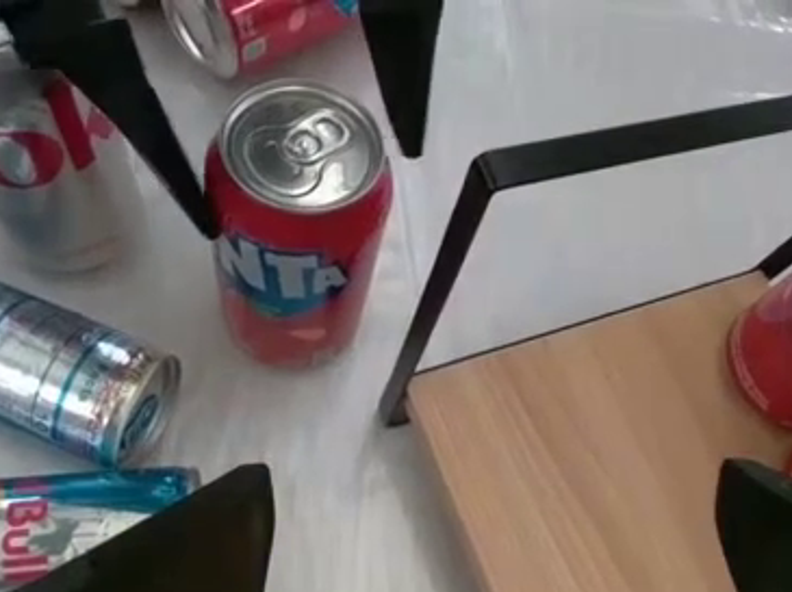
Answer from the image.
Does the red Fanta can near (296, 172) measure less than 30 mm from side to side? Return JSON.
Answer:
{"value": false}
What's the distance from my viewpoint to the red Fanta can near (296, 172)? Measure in millimetres. A rough figure will do. Return JSON.
Answer:
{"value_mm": 226}
